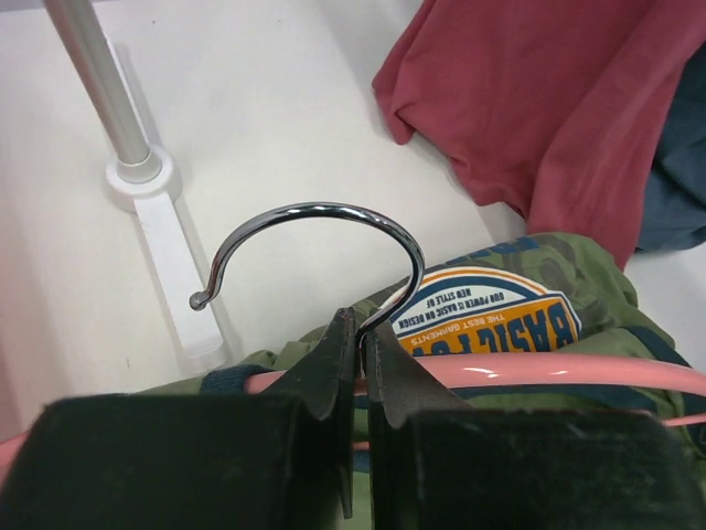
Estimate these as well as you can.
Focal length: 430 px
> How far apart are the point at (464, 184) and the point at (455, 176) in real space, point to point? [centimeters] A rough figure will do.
About 2 centimeters
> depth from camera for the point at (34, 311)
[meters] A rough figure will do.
About 0.33 meters
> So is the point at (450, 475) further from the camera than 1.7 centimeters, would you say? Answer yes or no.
Yes
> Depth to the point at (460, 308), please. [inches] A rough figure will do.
About 12 inches
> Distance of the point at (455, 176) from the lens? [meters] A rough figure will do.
About 0.44 meters
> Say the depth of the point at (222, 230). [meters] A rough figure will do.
About 0.38 meters
